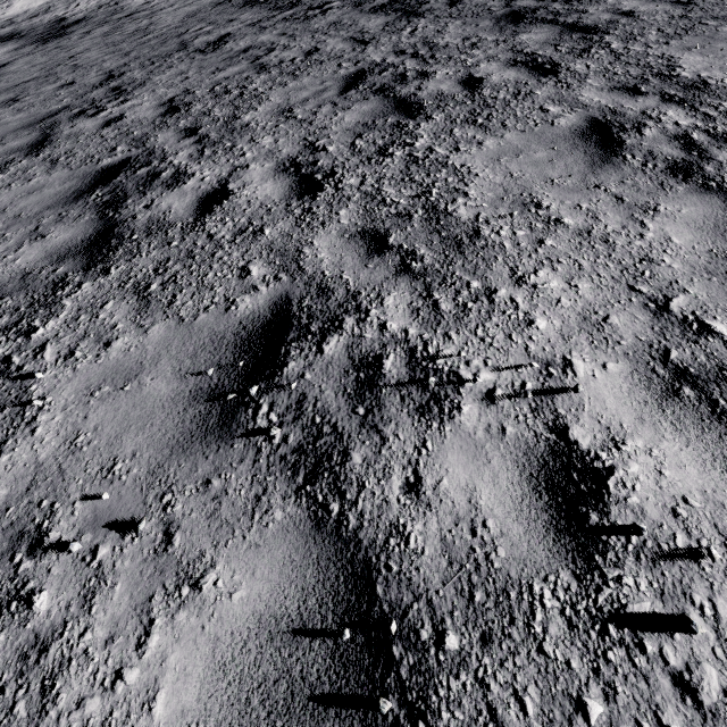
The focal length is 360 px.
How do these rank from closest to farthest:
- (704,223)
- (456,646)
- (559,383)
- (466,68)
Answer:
1. (456,646)
2. (559,383)
3. (704,223)
4. (466,68)

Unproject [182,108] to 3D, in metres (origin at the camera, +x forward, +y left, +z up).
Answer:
(6.07, 3.02, 4.26)

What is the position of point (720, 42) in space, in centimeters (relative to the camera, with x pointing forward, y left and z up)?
(512, -503, 452)

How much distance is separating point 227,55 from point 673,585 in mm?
11153

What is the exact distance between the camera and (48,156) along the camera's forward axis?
5395 millimetres

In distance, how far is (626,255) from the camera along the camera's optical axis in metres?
2.71

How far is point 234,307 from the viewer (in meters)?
2.77

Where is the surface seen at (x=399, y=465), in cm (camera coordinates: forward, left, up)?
(190, -19, -53)

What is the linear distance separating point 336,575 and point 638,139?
483cm

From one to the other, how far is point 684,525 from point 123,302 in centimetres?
384

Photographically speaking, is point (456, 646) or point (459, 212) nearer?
point (456, 646)

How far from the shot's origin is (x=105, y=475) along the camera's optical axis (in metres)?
2.01

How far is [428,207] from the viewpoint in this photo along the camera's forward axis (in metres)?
3.33

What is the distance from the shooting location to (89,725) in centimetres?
140

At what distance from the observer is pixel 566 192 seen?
325cm

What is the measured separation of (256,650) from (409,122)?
5346mm

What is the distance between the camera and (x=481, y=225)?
10.1ft

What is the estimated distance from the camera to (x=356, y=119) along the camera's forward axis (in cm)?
486

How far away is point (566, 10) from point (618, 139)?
5851 mm

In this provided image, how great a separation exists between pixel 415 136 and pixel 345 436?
3913 mm

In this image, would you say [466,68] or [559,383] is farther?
[466,68]

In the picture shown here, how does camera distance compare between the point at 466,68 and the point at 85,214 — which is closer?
the point at 85,214

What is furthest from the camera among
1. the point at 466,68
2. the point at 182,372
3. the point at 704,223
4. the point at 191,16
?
the point at 191,16
